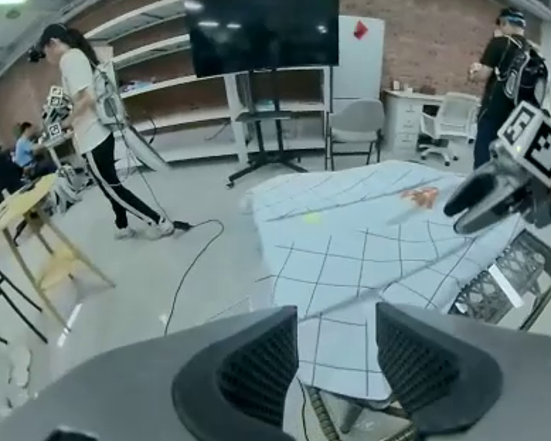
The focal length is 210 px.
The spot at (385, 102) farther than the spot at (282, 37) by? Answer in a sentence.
Seen from the camera, the spot at (385, 102) lies further off than the spot at (282, 37) by about 0.91 m.
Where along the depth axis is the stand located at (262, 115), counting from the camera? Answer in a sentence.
In camera coordinates, the stand located at (262, 115) has a depth of 1.74 m.
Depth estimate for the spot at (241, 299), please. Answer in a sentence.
The z-distance from the camera to the spot at (241, 299) is 1.15 m.
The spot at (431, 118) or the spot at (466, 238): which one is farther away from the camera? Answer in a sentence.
Out of the spot at (431, 118) and the spot at (466, 238), the one further from the camera is the spot at (431, 118).
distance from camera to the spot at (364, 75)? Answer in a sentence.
Seen from the camera, the spot at (364, 75) lies at a depth of 1.78 m.
